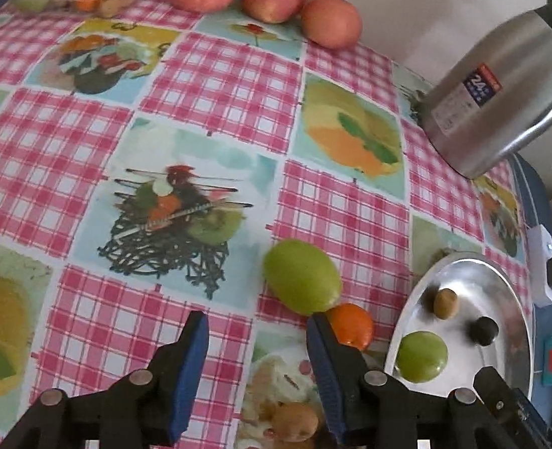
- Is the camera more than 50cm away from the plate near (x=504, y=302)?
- Nope.
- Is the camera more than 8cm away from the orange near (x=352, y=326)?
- Yep.
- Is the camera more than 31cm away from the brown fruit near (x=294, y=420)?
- Nope.
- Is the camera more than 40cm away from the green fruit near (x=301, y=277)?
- Nope.
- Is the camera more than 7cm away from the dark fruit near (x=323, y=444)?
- Yep.
